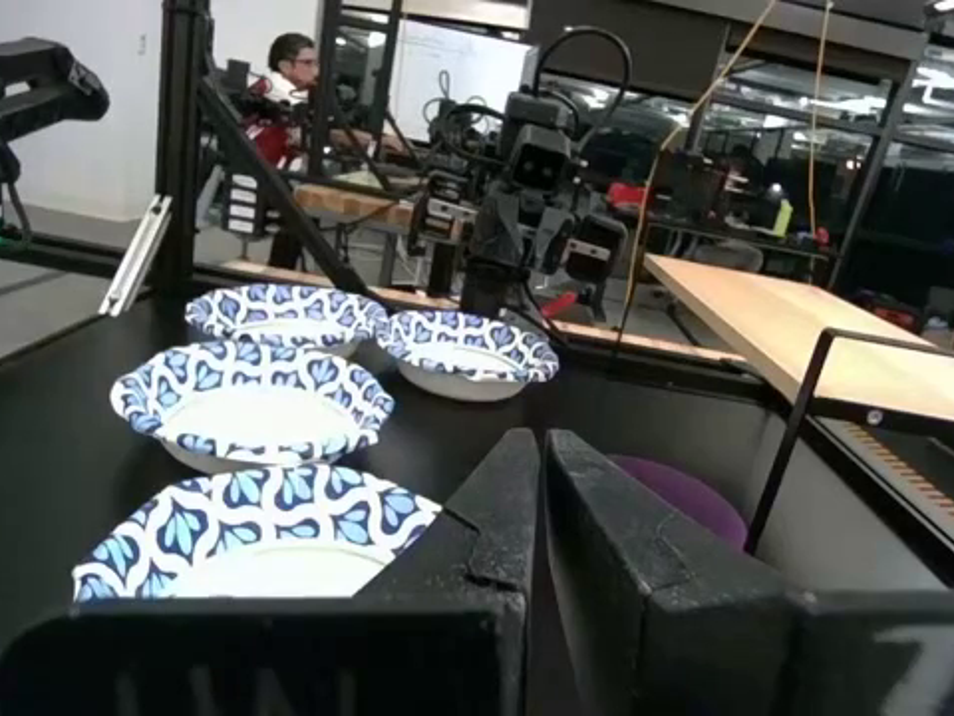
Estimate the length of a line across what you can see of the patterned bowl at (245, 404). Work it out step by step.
True size ≈ 17.4 cm
Edge pixels: (122, 417), (385, 392)
Size in the image = √((385 - 122)² + (417 - 392)²) = 264 px
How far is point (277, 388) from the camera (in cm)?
52.6
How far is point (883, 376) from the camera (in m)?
0.371
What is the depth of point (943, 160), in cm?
366.0
